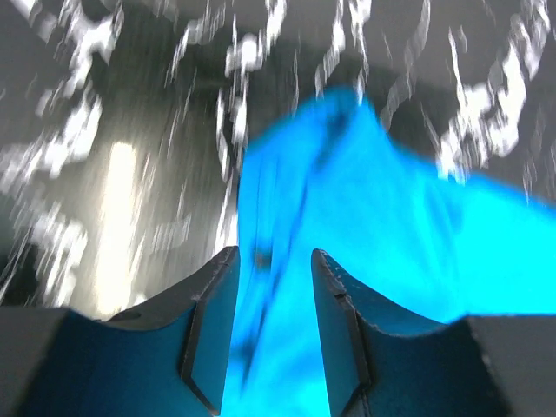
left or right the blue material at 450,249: right
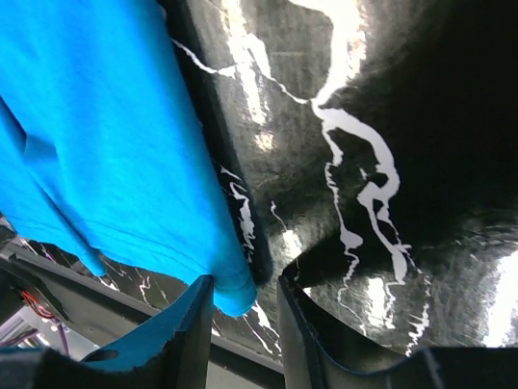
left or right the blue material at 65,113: left
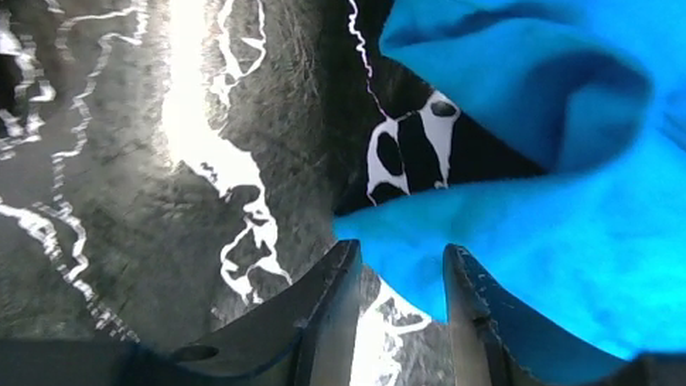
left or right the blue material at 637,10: right
